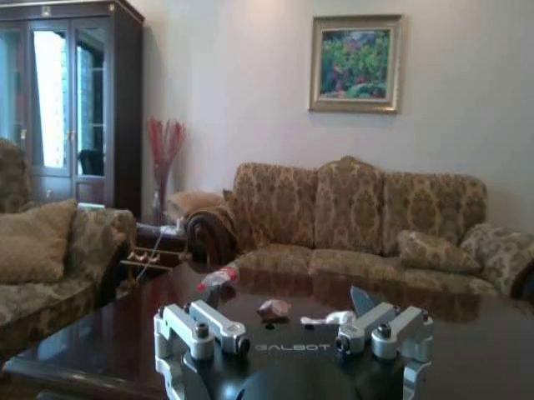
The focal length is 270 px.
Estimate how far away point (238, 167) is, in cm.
246.1
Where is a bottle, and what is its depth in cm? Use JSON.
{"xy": [227, 275], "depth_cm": 105.4}
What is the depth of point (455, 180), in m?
2.088
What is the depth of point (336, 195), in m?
2.243
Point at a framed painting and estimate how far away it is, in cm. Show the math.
Position in the image: (355, 49)
Opposite edges: (312, 62), (399, 64)
Span in pixels = √((399 − 312)² + (64 − 62)²) = 87 px
Real span ≈ 76.4 cm
Distance from the camera = focal length × real span / span in pixels = 270 × 76.4 / 87 = 237.1 cm
